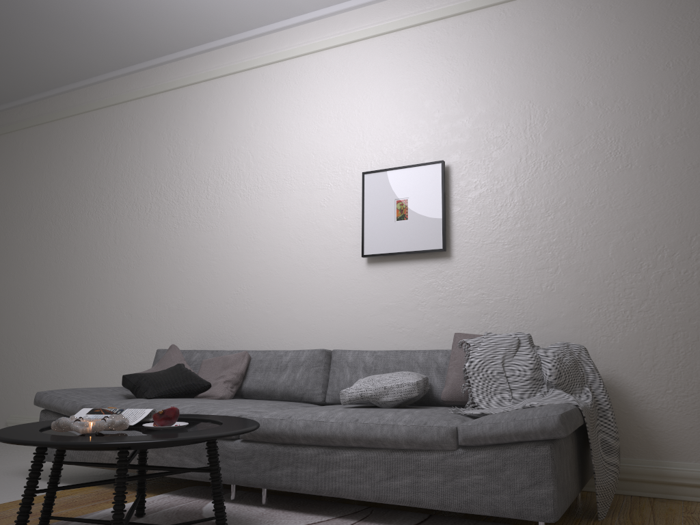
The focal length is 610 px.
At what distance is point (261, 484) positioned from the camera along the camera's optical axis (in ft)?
9.14

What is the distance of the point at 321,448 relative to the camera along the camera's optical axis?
2.68m

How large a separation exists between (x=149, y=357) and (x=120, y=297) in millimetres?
619

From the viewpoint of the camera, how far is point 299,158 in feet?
14.4

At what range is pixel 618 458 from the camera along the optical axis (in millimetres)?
2836

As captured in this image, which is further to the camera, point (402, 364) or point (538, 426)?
point (402, 364)

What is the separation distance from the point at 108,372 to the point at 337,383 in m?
2.41

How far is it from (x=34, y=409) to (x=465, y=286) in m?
4.06

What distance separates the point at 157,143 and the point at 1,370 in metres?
2.63

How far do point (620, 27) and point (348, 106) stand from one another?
1.78 meters

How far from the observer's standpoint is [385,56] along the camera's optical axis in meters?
4.17

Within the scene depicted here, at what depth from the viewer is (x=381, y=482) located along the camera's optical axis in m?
2.52

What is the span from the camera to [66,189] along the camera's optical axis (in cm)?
553

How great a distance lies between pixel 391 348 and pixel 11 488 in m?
2.26

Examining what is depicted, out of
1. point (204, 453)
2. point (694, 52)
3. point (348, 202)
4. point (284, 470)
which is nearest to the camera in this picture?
point (284, 470)

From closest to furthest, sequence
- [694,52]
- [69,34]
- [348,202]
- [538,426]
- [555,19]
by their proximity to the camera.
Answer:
[538,426] < [694,52] < [555,19] < [348,202] < [69,34]

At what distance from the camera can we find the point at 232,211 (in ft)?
15.1

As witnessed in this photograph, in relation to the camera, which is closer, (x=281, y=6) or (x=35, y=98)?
(x=281, y=6)

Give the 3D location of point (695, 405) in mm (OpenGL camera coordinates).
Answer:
(1616, -713, -3046)

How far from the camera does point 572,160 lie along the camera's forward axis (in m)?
3.49

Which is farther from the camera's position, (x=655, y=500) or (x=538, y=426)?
(x=655, y=500)

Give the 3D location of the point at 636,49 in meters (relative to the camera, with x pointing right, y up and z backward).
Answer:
(1.48, 1.20, -3.41)

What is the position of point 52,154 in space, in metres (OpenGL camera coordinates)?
(-3.03, 1.02, -5.69)
